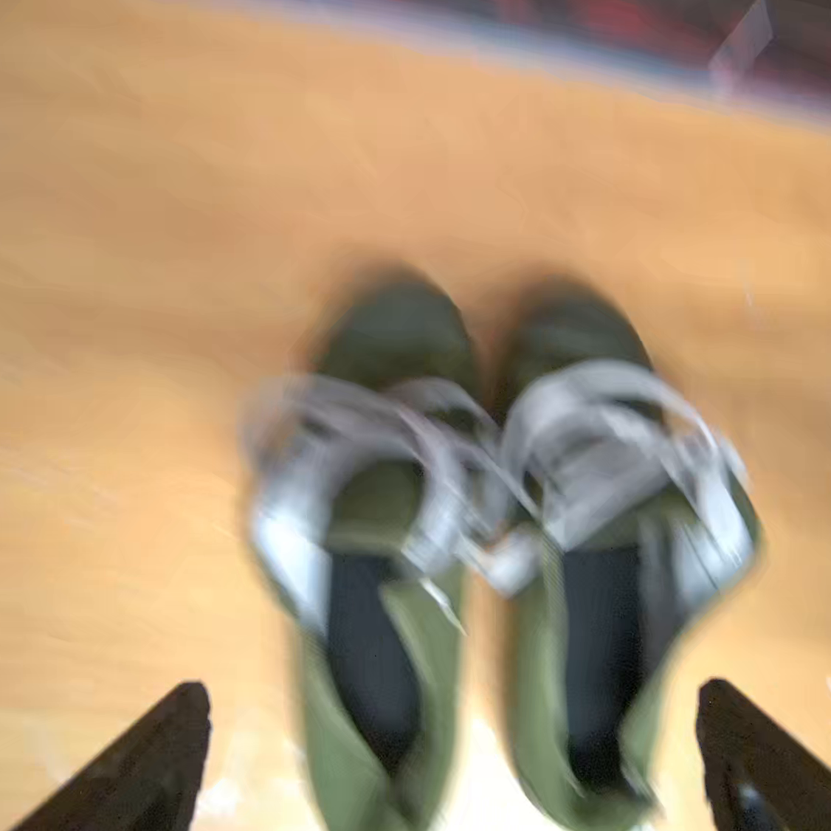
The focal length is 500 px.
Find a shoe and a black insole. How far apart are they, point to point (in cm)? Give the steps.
Shoe: pixel (392, 607), depth ≈ 22.4 cm
Black insole: pixel (373, 671), depth ≈ 22.2 cm
Gap in the image plane ≈ 2.8 cm
Depth gap = 22.4 − 22.2 = 0.2 cm
Total distance = √(gap in the image plane² + depth gap²) = √(2.8² + 0.2²) = 2.8 cm
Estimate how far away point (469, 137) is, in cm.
34.3
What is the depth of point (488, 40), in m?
0.358
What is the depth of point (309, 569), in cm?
21.1
